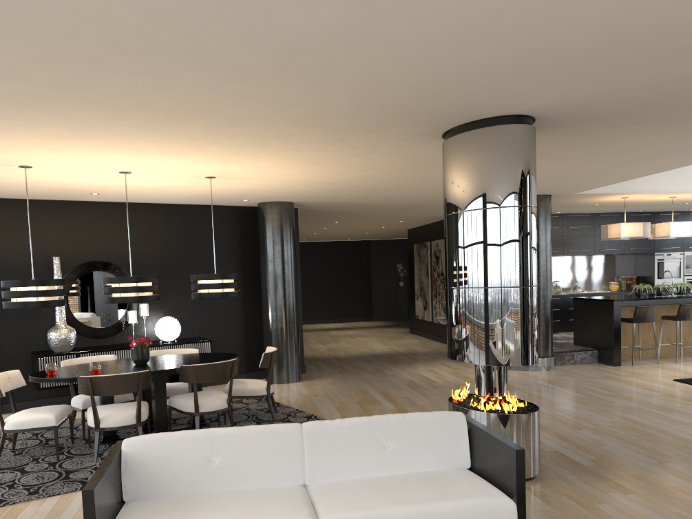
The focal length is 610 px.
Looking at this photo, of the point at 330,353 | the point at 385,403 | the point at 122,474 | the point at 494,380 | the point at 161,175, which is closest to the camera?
the point at 122,474

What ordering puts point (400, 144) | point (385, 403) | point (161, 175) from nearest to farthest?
point (400, 144), point (161, 175), point (385, 403)

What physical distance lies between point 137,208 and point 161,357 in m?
2.81

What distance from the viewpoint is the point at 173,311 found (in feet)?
29.1

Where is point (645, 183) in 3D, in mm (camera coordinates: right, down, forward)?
(4737, -1193, 9751)

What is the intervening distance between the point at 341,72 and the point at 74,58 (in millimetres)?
1362

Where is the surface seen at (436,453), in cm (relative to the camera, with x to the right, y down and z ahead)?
(52, 110, 338)

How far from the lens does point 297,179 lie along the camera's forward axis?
283 inches

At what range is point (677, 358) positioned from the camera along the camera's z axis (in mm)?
9680

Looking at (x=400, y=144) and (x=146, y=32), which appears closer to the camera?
(x=146, y=32)

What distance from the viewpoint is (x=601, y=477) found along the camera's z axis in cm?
452

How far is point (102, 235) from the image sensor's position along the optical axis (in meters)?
8.41

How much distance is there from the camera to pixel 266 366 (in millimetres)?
6589

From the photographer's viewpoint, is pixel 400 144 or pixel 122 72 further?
pixel 400 144

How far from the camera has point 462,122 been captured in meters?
4.69

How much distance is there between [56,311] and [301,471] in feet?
18.5

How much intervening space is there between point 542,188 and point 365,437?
6407 mm

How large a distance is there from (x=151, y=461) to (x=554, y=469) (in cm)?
323

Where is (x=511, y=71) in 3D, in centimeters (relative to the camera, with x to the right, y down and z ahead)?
(94, -106, 356)

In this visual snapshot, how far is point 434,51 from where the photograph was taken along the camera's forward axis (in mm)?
3190

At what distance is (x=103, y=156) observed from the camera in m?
5.48

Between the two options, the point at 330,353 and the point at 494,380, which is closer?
the point at 494,380

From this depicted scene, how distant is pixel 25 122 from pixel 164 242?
4.68 meters
